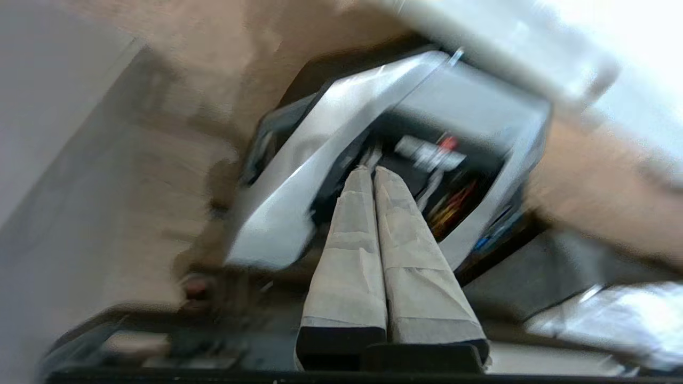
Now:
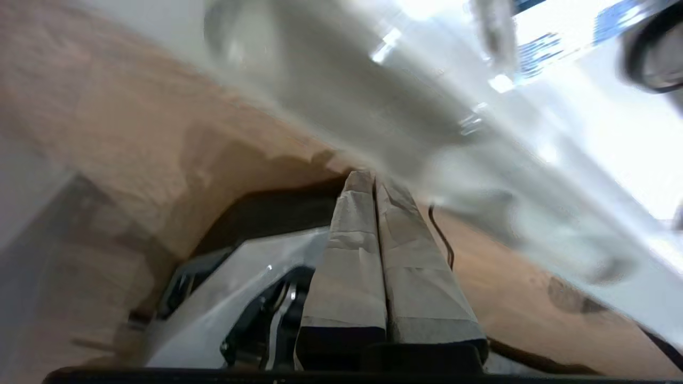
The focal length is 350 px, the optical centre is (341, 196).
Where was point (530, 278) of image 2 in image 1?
[623, 153]
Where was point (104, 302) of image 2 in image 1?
[185, 192]
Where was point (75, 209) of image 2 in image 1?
[147, 88]
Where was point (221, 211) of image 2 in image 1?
[290, 82]
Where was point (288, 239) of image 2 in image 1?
[380, 73]
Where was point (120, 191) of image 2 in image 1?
[188, 63]
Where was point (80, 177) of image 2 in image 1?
[147, 49]
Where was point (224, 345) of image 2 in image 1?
[312, 210]
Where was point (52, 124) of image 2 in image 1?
out of view
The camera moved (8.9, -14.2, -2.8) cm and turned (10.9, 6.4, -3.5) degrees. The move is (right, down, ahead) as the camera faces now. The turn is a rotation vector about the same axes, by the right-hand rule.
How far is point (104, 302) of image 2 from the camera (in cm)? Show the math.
Same point in image 1: (185, 192)
Lens distortion: small
Without the rotation = (185, 192) rotated by (-10.9, -6.4, 3.5) degrees = (131, 249)
Disparity in y = 249 - 302 = -53 px
Pixels from centre = 249 - 196 = 53 px
Depth = (focal length * move down - pixels from centre * move ahead) / disparity = (350 * (-14.2) - 53 * (-2.8)) / (-53) = (-4970 - (-148.4)) / (-53) = -4821.6 / (-53) = 91.0 cm
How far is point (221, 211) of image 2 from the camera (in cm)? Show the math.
Same point in image 1: (290, 82)
Lens distortion: small
Without the rotation = (290, 82) rotated by (-10.9, -6.4, 3.5) degrees = (257, 147)
Disparity in y = 147 - 211 = -64 px
Pixels from centre = 147 - 196 = -49 px
Depth = (focal length * move down - pixels from centre * move ahead) / disparity = (350 * (-14.2) - (-49) * (-2.8)) / (-64) = (-4970 - 137.2) / (-64) = -5107.2 / (-64) = 79.8 cm
